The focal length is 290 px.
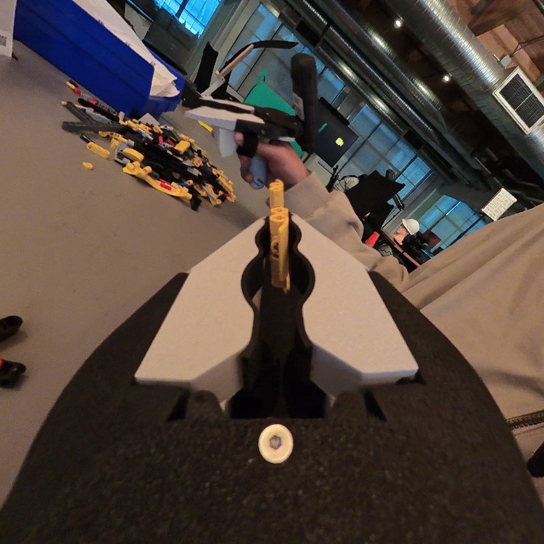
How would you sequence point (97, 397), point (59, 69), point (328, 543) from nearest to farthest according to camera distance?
point (328, 543) → point (97, 397) → point (59, 69)

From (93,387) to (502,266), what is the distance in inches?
14.15

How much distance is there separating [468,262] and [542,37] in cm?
443.6

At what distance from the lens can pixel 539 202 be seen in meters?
4.306

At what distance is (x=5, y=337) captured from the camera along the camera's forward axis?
0.487ft

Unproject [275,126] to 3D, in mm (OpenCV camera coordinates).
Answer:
(6, -199, 369)

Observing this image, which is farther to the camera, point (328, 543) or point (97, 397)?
point (97, 397)

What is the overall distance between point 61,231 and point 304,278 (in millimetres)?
212

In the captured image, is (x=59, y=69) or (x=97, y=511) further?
(x=59, y=69)

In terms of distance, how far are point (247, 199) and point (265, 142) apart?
0.226m

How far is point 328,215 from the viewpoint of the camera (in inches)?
16.88

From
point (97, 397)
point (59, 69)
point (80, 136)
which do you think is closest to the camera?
point (97, 397)

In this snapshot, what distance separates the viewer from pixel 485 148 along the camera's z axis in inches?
177.52

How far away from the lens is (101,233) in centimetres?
24.8

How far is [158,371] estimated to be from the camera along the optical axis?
6.9 centimetres

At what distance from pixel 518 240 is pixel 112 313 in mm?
395

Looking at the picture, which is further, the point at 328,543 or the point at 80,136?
the point at 80,136

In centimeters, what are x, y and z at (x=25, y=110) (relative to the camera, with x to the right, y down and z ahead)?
(-27.0, -18.0, 30.8)

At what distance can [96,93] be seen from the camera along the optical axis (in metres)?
0.475

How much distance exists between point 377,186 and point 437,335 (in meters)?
1.444

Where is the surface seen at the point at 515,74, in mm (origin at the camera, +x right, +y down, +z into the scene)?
(2619, -2135, 2780)

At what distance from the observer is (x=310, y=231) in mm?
116

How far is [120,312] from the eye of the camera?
20.6 cm
